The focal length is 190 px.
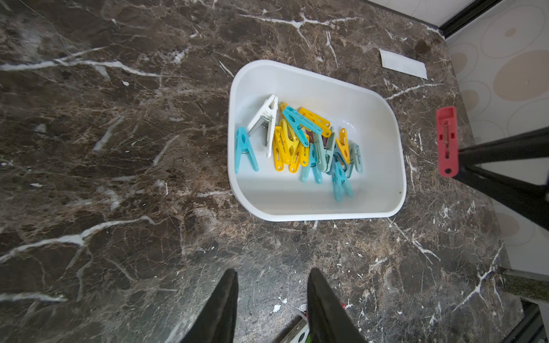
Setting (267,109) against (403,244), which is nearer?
(267,109)

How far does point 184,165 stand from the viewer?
22.0 centimetres

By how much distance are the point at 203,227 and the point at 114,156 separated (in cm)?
11.4

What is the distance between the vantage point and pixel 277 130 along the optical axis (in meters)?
0.261

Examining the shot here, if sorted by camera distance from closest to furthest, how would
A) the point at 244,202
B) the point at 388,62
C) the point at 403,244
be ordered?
the point at 244,202
the point at 403,244
the point at 388,62

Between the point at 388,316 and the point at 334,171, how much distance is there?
0.227m

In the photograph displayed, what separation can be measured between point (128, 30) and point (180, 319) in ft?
1.000

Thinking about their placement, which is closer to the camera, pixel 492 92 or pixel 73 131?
pixel 73 131

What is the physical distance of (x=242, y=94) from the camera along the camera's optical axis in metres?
0.227

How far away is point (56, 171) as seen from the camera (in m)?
0.177

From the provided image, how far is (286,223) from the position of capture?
0.257 metres

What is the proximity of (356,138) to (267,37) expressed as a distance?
0.689 ft

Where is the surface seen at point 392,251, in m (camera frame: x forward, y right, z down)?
(0.321, 0.202, 0.126)

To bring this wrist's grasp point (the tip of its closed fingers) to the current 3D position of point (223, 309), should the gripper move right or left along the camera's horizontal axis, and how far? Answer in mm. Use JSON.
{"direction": "left", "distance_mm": 18}

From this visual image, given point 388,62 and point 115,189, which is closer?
point 115,189

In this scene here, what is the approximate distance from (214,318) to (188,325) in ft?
0.580

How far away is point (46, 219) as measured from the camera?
169 millimetres

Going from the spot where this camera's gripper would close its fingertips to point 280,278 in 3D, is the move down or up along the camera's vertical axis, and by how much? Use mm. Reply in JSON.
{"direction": "down", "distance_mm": 75}

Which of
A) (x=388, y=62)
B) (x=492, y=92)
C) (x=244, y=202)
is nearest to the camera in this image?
(x=244, y=202)

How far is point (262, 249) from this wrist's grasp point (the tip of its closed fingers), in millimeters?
149

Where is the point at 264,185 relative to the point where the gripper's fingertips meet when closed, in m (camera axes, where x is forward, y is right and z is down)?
(0.156, -0.010, -0.033)

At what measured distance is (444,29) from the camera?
57.3cm

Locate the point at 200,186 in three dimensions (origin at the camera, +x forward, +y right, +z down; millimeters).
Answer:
(223, -82, 16)

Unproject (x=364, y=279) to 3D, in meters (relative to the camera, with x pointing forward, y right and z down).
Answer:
(0.289, 0.140, 0.152)

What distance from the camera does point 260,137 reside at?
0.856 feet

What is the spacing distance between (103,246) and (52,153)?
94 millimetres

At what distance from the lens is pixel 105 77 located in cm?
20.5
